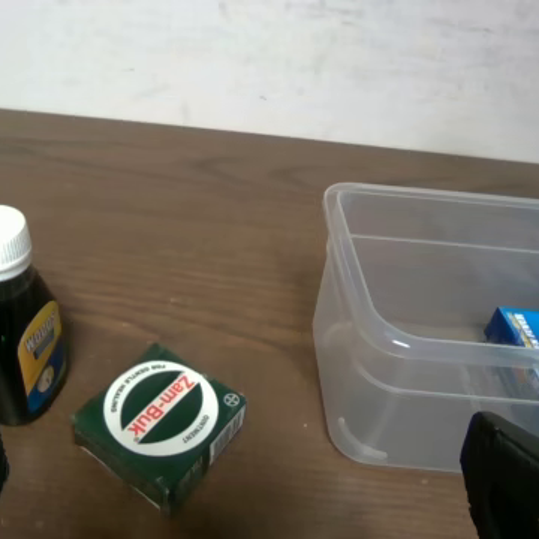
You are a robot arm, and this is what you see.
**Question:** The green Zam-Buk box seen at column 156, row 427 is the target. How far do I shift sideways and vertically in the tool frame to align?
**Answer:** You'd move 3.1 centimeters left and 9.6 centimeters down.

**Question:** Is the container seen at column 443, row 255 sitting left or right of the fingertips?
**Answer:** Easy: right.

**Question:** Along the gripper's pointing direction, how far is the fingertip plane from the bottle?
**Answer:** Close to 11.2 centimeters.

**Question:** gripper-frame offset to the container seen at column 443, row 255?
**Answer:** Move the gripper 14.2 centimeters right, 5.5 centimeters down and 21.2 centimeters forward.

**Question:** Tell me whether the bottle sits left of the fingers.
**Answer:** Yes.

